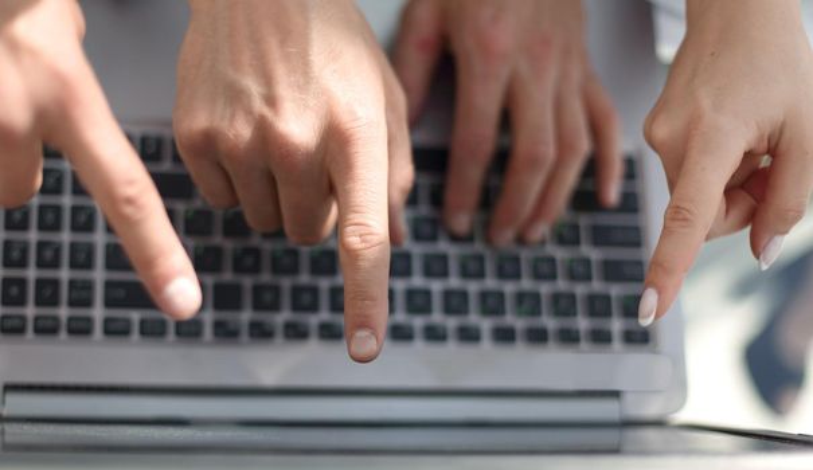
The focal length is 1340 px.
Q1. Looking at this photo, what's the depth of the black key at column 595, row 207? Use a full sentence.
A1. Relative to the camera, the black key at column 595, row 207 sits at a depth of 685 millimeters.

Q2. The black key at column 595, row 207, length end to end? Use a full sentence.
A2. The overall length of the black key at column 595, row 207 works out to 33 millimeters.

